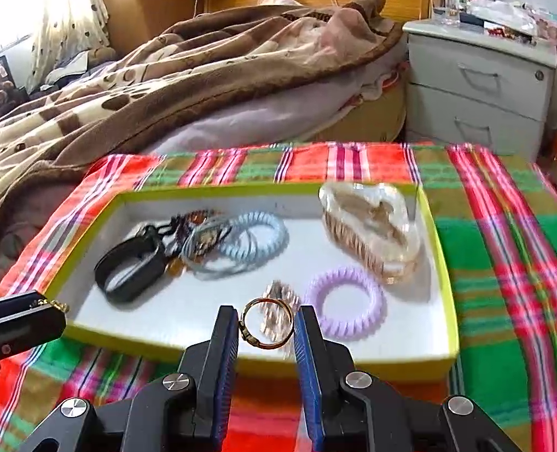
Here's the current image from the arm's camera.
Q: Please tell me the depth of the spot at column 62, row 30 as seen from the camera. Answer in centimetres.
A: 176.4 cm
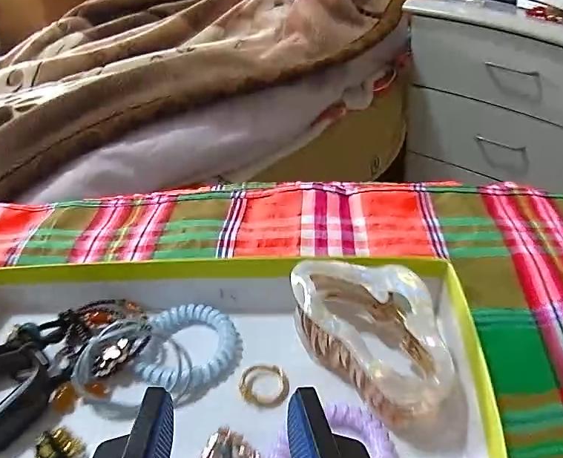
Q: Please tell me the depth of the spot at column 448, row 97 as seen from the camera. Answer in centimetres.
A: 78.8 cm
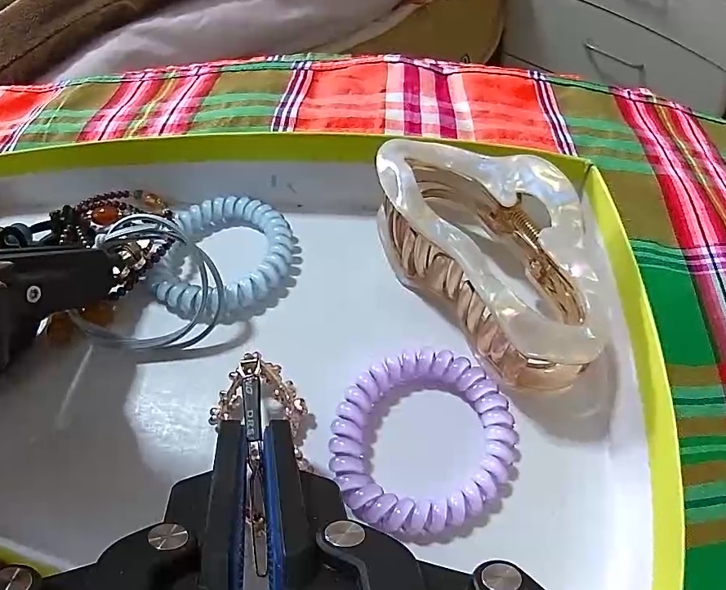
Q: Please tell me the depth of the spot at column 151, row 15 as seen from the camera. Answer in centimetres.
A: 40.1 cm
